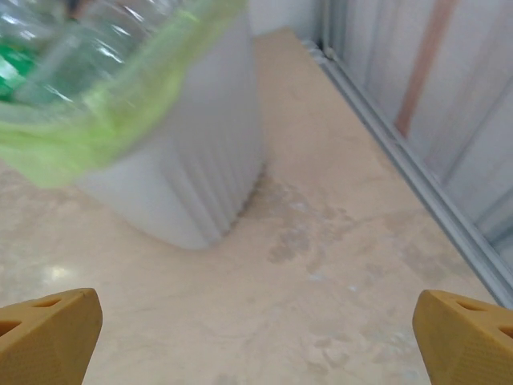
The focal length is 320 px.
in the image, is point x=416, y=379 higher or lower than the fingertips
lower
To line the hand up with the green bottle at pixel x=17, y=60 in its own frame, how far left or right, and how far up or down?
left 18.0 centimetres / up 5.4 centimetres
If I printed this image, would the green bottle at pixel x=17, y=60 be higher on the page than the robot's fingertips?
yes
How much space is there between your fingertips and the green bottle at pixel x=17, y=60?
26.0 centimetres
